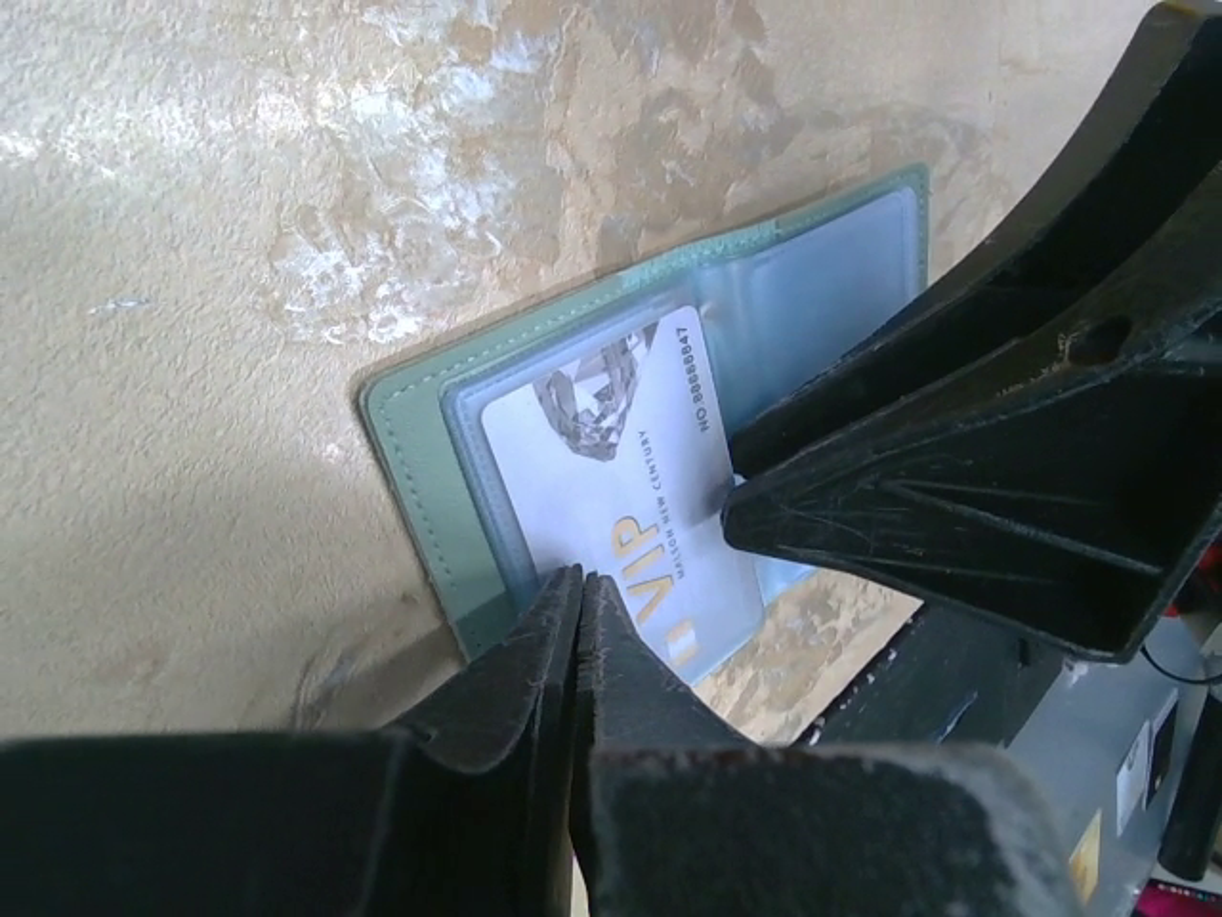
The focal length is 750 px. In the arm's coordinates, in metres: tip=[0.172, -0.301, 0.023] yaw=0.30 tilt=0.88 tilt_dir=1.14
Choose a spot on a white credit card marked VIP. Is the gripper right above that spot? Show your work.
White credit card marked VIP: pixel (608, 447)
Where the gripper would land: (545, 568)
Error right in the image ≈ 0.010 m
Error up in the image ≈ 0.026 m
Image right, in the arm's axes = (cos(yaw), sin(yaw)) = (cos(0.30), sin(0.30)) = (0.955, 0.296)
Image up, in the arm's axes = (-sin(yaw), cos(yaw)) = (-0.296, 0.955)
Move = error right * image right + error up * image up = 0.010 * (0.955, 0.296) + 0.026 * (-0.296, 0.955) = (0.002, 0.028) m
New position = tip + move = (0.172, -0.301) + (0.002, 0.028) = (0.174, -0.273) m
Distance to move = sqrt(0.002^2 + 0.028^2) = 0.028 m
Lined up (within 0.02 m)? 0.028 >= 0.02, so no
